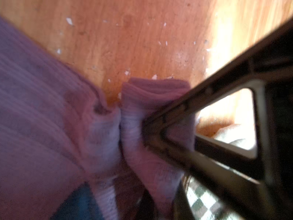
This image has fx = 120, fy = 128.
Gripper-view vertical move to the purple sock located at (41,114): Up.
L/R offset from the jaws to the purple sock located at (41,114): Left: 6.6 cm.
